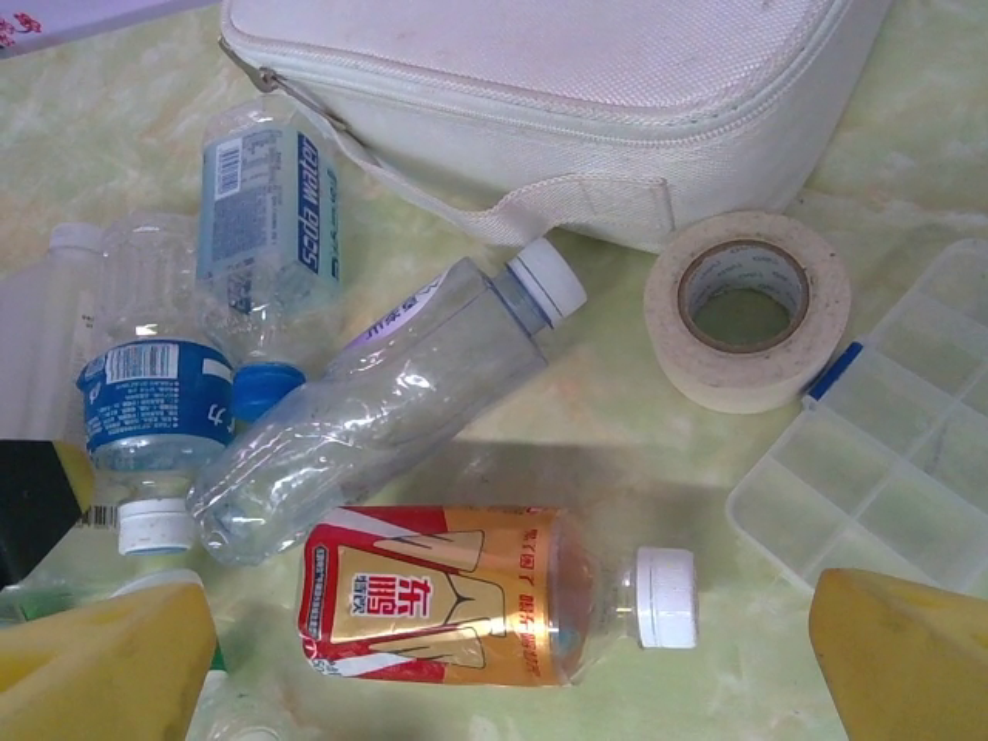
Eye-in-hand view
1. Which would be the incorrect pick if the instruction was 'take the one on the right in this view', the amber bottle at (448, 595) or the tape roll?
the amber bottle
2. Ranked by vertical place in the image, with rank 1 nearest the top edge, which of the amber bottle at (448, 595) or the tape roll has the lower-numbered rank?
the tape roll
3. A box must be placed so both the amber bottle at (448, 595) and the tape roll are to its right in the image. Which one should it sit just beside, the tape roll or the amber bottle at (448, 595)?
the amber bottle
